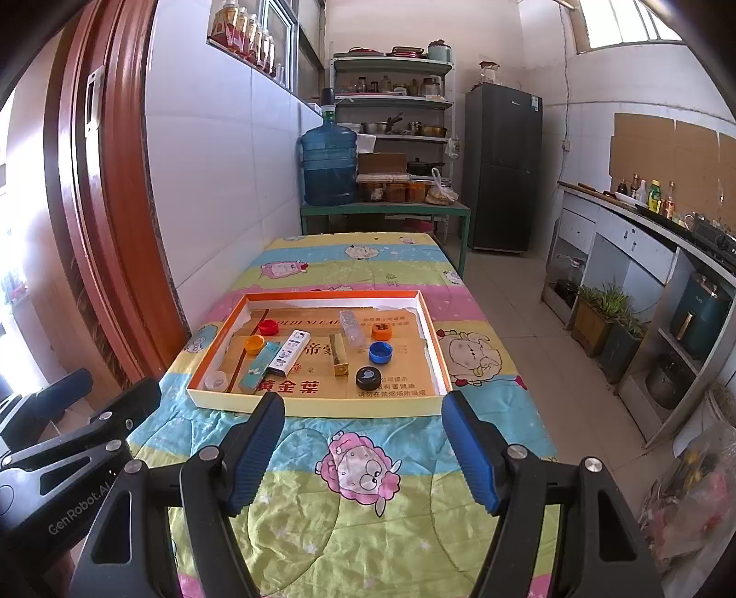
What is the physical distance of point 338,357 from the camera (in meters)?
0.344

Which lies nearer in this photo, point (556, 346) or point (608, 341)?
point (608, 341)

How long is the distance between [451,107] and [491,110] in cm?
38.5

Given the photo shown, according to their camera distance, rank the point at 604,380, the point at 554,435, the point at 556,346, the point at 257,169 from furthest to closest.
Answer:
the point at 556,346 > the point at 604,380 > the point at 554,435 > the point at 257,169

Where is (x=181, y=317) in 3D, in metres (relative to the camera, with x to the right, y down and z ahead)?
(-0.319, -0.007, 0.416)

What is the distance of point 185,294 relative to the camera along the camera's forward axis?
42.5 centimetres

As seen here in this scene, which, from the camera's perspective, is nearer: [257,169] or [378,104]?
[257,169]

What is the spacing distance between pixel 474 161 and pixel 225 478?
8.026 feet

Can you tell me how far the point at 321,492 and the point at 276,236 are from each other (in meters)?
0.874

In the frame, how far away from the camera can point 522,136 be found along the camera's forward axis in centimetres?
163.0

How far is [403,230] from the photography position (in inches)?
76.37

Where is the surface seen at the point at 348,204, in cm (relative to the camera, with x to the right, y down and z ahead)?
(-7.9, -54.3, 124.1)

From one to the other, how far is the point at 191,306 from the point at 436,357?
42.6 cm

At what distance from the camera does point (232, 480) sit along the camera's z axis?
2.58 inches

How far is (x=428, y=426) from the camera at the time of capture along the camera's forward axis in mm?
280

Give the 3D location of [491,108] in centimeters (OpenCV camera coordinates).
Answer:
(96.1, -162.3, 154.0)

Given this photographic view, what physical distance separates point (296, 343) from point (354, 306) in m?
0.137

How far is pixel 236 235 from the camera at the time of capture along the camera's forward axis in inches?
24.25

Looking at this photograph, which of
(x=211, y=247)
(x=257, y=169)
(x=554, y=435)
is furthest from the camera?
(x=554, y=435)

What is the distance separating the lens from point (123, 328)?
1.060 feet

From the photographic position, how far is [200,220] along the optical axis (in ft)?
1.488

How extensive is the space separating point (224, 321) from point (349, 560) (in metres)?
0.414
